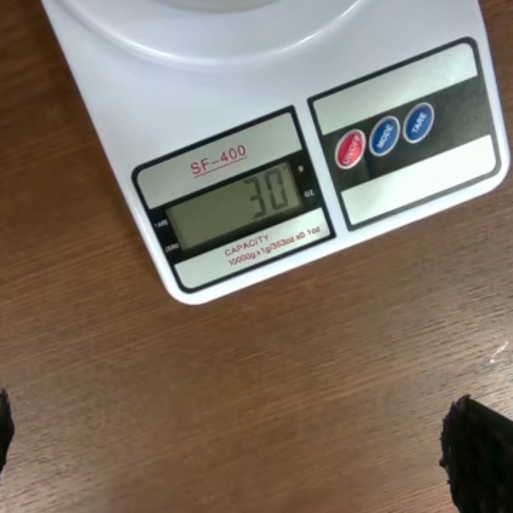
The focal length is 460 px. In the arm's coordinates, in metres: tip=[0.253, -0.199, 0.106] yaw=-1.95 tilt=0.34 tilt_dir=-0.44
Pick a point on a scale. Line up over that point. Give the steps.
Scale: at (297, 114)
Spot straight below the gripper: (227, 302)
Offset right in the image ≈ 0.026 m
Offset up in the image ≈ 0.079 m
Image right, in the arm's axes = (cos(yaw), sin(yaw)) = (cos(-1.95), sin(-1.95)) = (-0.370, -0.929)
Image up, in the arm's axes = (-sin(yaw), cos(yaw)) = (0.929, -0.370)
Move = offset right × image right + offset up × image up = 0.026 × (-0.370, -0.929) + 0.079 × (0.929, -0.370) = (0.064, -0.053) m
Target = tip + move = (0.253, -0.199) + (0.064, -0.053) = (0.317, -0.252) m
Distance to move = √(0.064² + (-0.053)²) = 0.083 m
Already lined up (within 0.02 m)? 0.083 ≥ 0.02, so no
